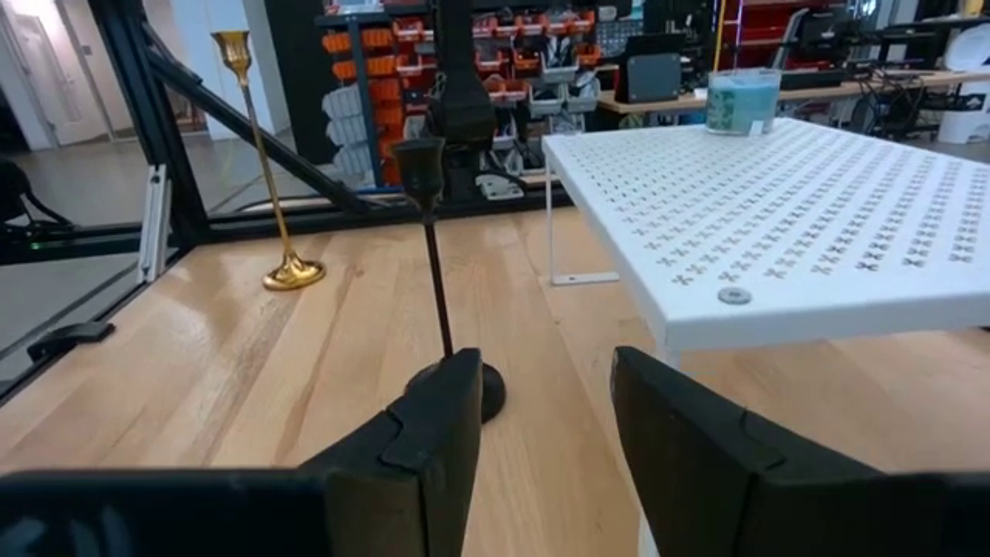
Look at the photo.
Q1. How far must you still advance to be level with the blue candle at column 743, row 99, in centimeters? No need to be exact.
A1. 30 cm

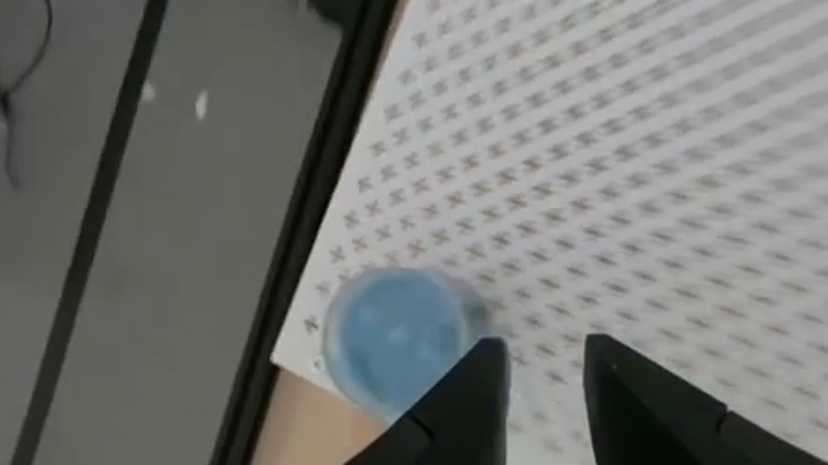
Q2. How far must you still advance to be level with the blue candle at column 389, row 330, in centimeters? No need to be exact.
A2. 9 cm

